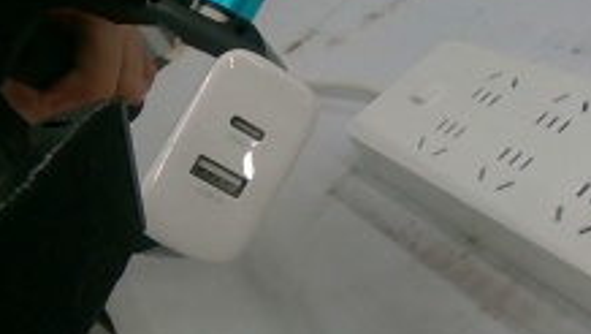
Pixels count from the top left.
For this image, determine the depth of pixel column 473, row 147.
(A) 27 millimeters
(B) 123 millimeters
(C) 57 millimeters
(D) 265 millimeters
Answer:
D
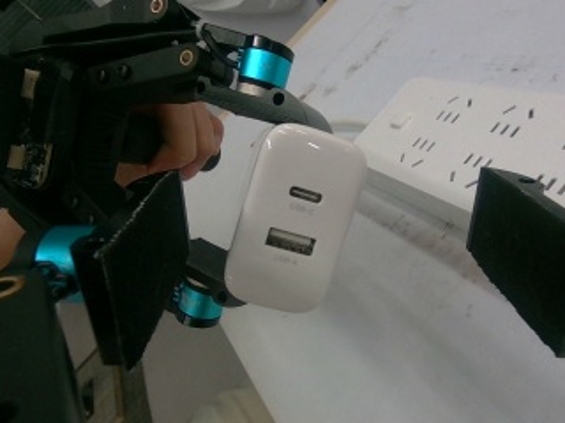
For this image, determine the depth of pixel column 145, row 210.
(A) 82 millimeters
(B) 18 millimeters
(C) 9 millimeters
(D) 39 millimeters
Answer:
A
